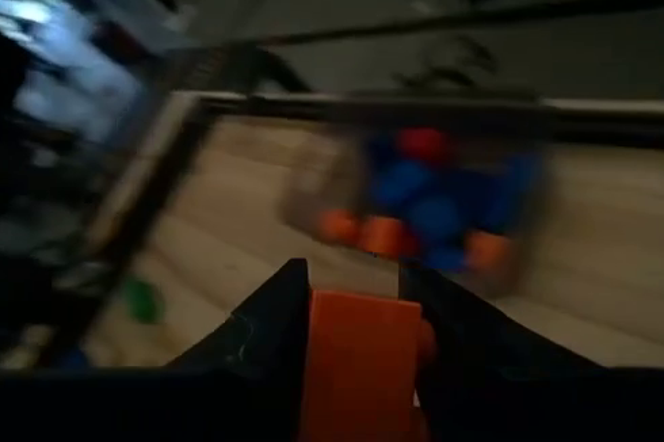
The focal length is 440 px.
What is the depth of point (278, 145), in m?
0.57
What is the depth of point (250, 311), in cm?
7.6
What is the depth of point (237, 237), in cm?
52.8
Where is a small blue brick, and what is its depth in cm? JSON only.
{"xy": [437, 224], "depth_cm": 33.4}
